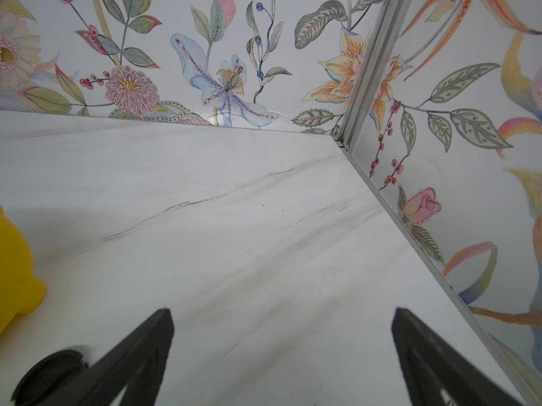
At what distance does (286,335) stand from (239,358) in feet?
0.138

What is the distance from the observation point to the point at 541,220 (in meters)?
0.229

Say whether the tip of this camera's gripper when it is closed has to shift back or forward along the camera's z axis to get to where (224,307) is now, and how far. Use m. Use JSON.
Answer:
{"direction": "forward", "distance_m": 0.112}

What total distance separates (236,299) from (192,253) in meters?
0.067

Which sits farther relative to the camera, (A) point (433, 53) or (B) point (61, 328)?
(A) point (433, 53)

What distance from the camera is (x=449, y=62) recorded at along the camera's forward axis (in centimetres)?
31.9

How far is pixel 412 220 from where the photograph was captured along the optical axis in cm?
38.3

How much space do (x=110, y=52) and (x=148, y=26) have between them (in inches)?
3.09

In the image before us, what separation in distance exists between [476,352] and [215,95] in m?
0.529

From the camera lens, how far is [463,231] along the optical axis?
0.304 metres

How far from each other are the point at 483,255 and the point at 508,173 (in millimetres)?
99

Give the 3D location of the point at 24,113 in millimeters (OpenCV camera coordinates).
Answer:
(-397, -135, 380)

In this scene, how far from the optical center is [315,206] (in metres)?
0.327

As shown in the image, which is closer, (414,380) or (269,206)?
(414,380)

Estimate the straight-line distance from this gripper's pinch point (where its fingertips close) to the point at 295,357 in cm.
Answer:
11.5

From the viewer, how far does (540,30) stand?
225 mm

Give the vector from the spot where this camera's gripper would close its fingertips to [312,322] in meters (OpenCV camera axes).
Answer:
(0.033, 0.054, 0.112)

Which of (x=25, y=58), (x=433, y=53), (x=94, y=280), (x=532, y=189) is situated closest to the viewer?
(x=94, y=280)

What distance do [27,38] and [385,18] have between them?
0.605m

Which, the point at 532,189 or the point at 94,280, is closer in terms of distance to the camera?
the point at 94,280

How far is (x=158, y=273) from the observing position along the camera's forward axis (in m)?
0.223

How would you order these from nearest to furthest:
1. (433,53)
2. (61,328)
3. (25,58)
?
(61,328)
(433,53)
(25,58)

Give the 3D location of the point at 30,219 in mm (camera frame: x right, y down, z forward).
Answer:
(-246, 16, 245)

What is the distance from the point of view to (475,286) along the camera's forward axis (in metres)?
0.289

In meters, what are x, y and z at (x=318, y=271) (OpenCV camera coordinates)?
(0.053, 0.070, 0.249)

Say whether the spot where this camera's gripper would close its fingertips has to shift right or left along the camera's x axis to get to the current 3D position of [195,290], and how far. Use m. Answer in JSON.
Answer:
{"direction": "left", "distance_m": 0.074}

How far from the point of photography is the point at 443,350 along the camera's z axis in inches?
2.72
